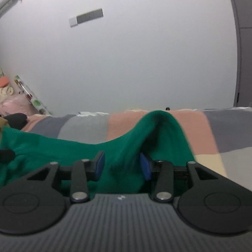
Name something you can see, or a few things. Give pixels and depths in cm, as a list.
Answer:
- bedspread [236, 133]: 27.5 cm

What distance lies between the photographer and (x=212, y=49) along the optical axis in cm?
106.8

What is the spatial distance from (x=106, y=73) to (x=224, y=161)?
1339mm

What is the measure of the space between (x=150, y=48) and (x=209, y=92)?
0.76m

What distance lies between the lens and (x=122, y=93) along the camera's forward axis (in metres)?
1.46

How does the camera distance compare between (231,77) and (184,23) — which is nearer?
(184,23)

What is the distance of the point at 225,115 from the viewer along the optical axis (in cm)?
32.6

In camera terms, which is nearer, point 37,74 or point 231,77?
point 231,77

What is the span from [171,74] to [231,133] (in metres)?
1.15

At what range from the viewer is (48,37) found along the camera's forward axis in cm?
119.0

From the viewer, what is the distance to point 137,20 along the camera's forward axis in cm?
105.3

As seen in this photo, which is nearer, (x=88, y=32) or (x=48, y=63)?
(x=88, y=32)

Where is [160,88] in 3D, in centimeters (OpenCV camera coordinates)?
(34.3, -36.7, 137.8)

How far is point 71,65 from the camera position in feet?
4.42

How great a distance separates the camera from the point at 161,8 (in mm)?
953

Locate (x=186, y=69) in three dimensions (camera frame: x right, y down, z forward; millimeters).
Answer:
(587, -542, 1229)

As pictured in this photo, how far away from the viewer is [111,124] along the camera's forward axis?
37.7 centimetres

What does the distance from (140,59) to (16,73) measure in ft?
5.33
